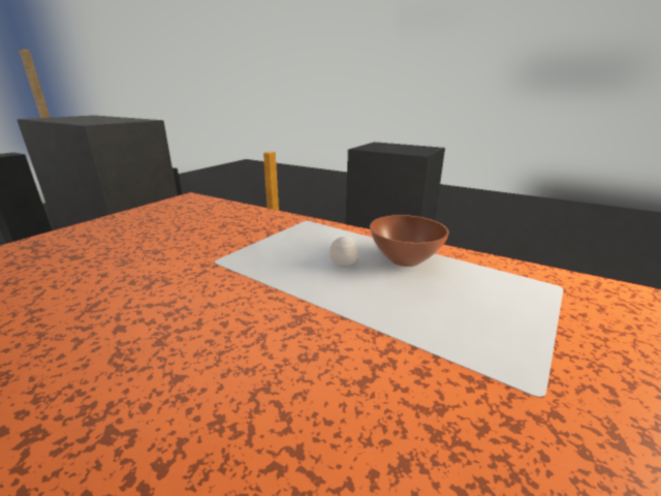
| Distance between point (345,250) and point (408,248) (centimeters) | 11.1 |
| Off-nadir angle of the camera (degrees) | 65 |
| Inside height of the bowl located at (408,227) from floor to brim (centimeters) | 6.1 |
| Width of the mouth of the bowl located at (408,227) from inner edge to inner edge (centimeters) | 14.0 |
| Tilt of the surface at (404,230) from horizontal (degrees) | 59 |
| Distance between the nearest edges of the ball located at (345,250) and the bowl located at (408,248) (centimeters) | 3.1 |
